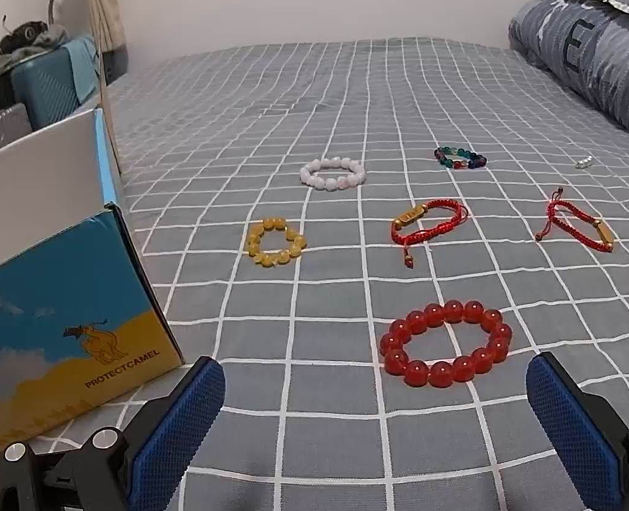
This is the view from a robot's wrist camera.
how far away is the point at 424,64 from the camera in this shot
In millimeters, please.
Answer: 918 millimeters.
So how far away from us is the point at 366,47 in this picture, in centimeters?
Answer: About 105.3 centimeters from the camera.
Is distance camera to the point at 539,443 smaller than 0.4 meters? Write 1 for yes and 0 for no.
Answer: 1
